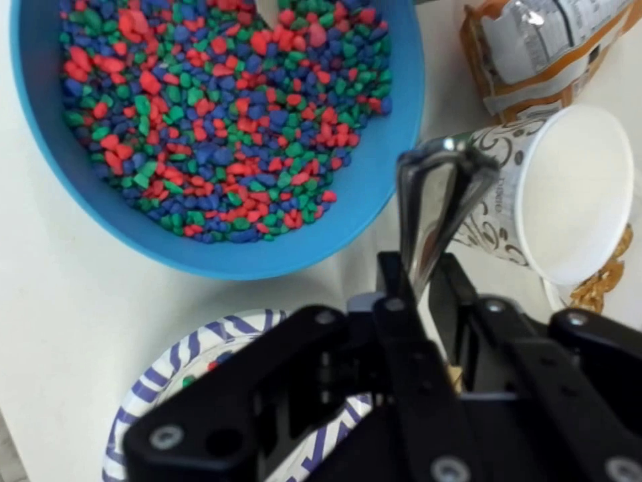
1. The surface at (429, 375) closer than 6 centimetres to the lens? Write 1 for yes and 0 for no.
0
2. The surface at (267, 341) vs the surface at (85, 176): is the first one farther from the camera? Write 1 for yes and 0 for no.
0
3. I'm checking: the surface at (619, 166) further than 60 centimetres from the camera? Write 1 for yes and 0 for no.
0
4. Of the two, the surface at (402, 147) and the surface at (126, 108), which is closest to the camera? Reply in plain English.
The surface at (126, 108) is nearer the lens.
